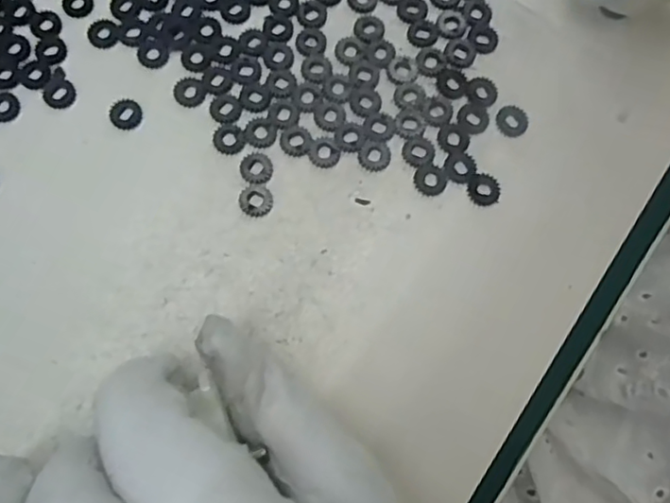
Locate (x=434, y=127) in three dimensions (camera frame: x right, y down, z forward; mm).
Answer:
(33, -41, 205)

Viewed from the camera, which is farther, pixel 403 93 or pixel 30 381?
pixel 403 93

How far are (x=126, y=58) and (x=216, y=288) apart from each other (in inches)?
3.40

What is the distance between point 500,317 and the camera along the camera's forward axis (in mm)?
196

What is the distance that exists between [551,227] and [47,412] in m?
0.167

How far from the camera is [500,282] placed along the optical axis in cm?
19.8

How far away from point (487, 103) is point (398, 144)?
34 mm

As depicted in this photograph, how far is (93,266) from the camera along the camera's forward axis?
18.8 centimetres

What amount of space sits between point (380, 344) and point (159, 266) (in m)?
0.073

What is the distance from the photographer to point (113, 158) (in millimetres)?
197

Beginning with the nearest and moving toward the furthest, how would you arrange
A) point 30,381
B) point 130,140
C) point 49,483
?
point 49,483 → point 30,381 → point 130,140

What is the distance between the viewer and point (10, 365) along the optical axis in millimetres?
179

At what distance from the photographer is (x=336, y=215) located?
198 millimetres

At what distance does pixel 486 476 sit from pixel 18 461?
0.423ft

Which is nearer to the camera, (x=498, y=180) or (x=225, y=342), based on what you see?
(x=225, y=342)

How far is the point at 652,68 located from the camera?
22.0cm

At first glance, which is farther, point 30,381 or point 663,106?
point 663,106

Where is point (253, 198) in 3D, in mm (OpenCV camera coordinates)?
(-26, -17, 196)

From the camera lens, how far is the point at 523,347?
0.194 meters

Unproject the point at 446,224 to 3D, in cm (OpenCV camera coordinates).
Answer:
(3.6, -0.9, 19.9)

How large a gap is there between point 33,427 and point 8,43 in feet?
0.420

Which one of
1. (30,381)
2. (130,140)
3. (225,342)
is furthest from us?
(130,140)

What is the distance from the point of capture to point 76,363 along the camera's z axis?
180mm
